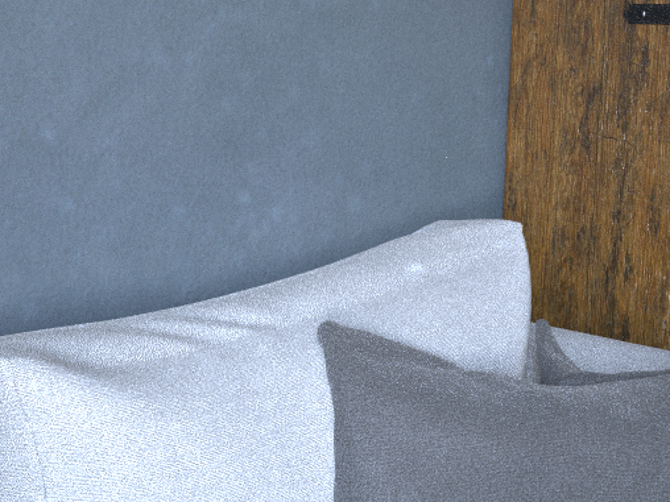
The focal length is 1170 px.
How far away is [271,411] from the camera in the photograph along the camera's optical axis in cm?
120

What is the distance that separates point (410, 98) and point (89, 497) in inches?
39.2

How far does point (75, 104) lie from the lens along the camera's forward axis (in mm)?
1409

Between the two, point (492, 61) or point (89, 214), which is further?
point (492, 61)

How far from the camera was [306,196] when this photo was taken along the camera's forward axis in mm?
1743

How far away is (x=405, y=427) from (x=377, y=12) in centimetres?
81

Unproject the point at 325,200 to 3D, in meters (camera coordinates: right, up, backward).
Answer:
(-0.02, 0.08, -1.77)

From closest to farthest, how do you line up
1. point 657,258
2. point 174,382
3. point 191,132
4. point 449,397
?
point 174,382 → point 449,397 → point 191,132 → point 657,258

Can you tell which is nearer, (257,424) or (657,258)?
(257,424)

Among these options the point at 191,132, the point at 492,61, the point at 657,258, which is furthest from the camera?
the point at 492,61

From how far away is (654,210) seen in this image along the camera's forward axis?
1913 mm

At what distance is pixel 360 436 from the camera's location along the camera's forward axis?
120 centimetres

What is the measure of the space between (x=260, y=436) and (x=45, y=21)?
1.83 feet

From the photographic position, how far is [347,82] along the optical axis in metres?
1.77

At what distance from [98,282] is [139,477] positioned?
437 millimetres

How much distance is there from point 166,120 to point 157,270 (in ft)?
0.65

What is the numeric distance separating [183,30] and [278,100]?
0.20m

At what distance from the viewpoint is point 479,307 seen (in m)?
1.52

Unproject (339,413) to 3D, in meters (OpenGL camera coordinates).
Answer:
(0.00, -0.17, -1.22)

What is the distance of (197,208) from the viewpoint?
62.3 inches

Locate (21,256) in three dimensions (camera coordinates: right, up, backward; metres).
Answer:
(-0.37, -0.01, -1.38)

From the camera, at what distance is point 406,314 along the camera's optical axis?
143 centimetres
